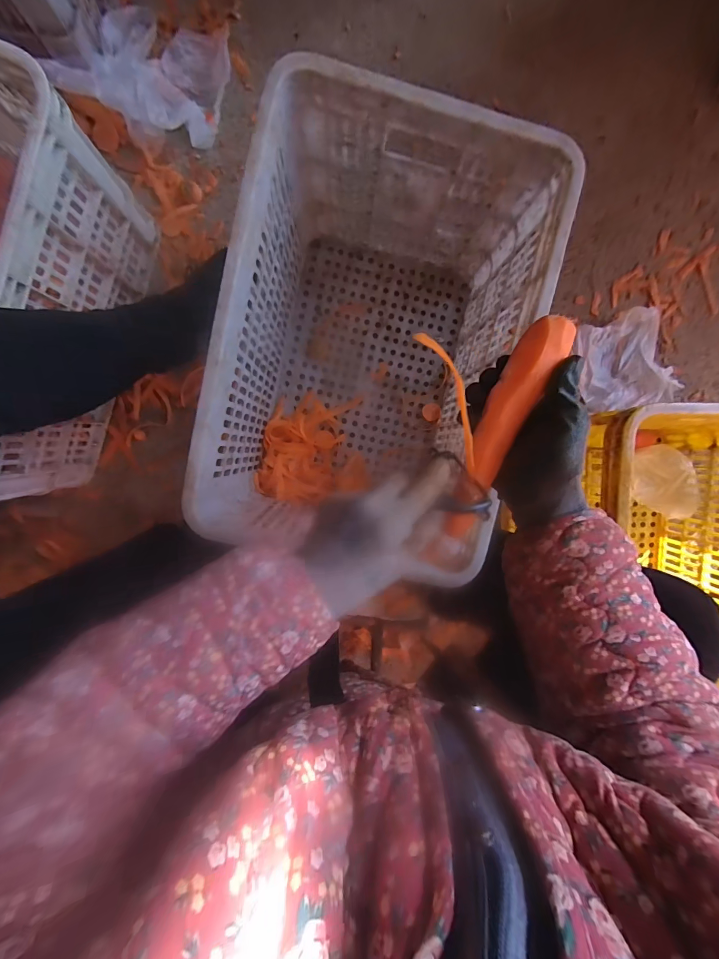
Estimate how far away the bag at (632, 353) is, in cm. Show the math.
Opposite edges: (632, 307), (663, 402)
Physical span ≈ 19.5 cm
Span in the image = √((663 - 632)² + (402 - 307)²) = 100 px
Focal length ≈ 350 px
Distance from the camera = focal length × physical span / span in the image = 350 × 19.5 / 100 = 68.2 cm
